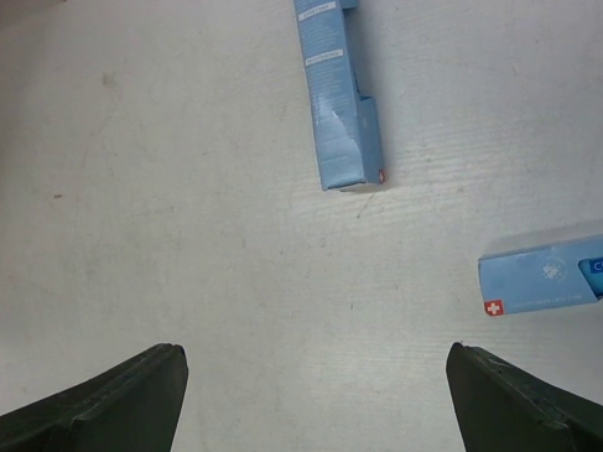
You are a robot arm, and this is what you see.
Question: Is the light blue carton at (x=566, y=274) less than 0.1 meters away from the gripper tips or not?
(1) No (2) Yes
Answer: 1

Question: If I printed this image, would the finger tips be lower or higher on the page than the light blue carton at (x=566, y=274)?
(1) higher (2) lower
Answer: 2

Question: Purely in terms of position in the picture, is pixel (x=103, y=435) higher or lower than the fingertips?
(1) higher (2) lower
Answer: 2

